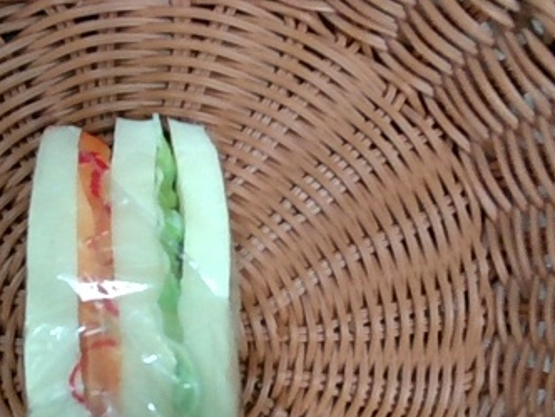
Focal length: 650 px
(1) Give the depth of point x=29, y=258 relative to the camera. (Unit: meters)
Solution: Approximately 0.141 m
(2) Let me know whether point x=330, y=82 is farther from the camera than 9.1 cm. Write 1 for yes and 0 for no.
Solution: 1
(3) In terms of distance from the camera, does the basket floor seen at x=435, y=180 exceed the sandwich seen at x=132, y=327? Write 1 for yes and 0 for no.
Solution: 1
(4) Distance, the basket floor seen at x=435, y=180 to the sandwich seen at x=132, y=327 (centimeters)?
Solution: Approximately 11.1 cm
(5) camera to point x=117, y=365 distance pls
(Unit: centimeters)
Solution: Approximately 13.2 cm
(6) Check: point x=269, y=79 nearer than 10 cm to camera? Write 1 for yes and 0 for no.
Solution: 0
